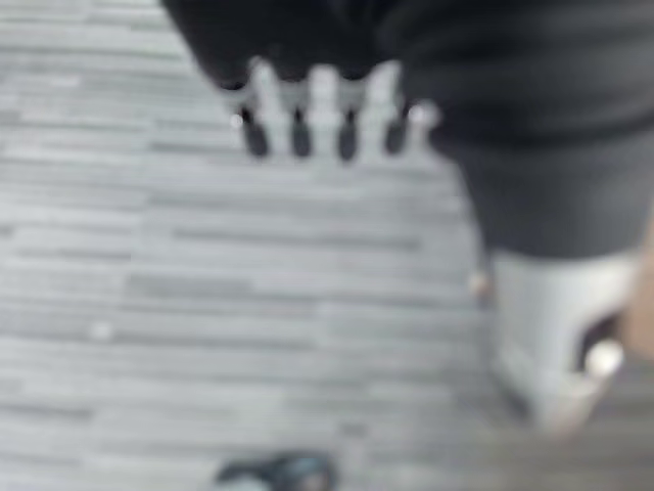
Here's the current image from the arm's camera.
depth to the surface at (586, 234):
7.8 cm
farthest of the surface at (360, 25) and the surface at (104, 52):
the surface at (104, 52)
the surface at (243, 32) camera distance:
7.8 cm
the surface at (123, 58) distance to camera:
74.2 cm
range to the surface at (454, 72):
6.3 cm
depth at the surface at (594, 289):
10.2 cm
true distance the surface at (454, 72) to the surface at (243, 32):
5.1 cm
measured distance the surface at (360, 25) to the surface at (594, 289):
10.3 cm
